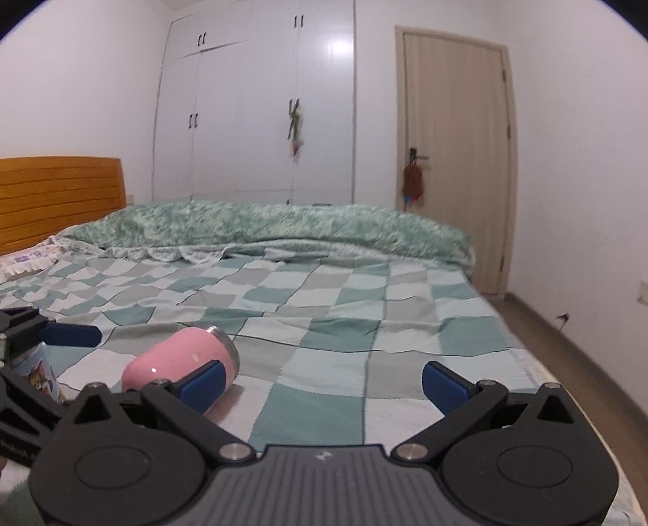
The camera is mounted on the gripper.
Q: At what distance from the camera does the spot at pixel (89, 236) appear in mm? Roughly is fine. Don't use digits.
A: One thousand sixty-one millimetres
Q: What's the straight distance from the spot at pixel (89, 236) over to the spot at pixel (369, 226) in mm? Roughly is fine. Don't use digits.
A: One thousand two hundred forty-four millimetres
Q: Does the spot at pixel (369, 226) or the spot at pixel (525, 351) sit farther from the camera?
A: The spot at pixel (369, 226)
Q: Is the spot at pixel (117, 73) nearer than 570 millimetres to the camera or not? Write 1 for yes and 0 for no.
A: 0
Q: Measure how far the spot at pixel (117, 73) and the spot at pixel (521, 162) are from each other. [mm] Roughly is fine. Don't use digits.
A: Three thousand one hundred thirty-two millimetres
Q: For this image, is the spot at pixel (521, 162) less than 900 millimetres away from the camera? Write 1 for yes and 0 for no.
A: 0
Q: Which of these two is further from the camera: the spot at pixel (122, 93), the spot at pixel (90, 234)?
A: The spot at pixel (122, 93)
